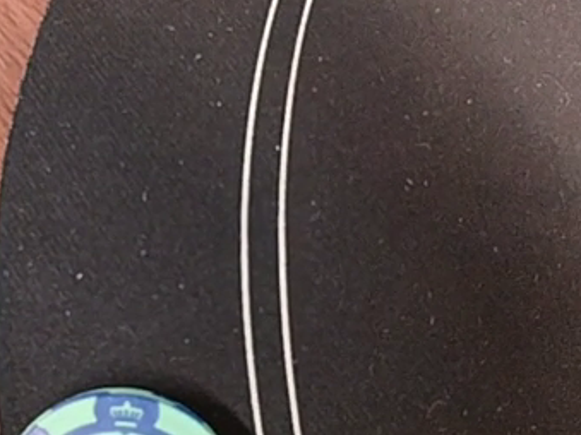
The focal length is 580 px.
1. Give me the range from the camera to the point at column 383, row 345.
10.2 centimetres.
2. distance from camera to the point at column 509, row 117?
11.9 centimetres.
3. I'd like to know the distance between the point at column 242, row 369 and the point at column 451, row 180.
5.4 centimetres.
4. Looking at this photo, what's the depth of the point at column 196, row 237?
10.1 centimetres.
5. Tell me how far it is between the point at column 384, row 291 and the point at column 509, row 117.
4.9 centimetres.
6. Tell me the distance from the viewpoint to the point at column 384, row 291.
10.4 centimetres.
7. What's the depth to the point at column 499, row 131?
11.8 centimetres.
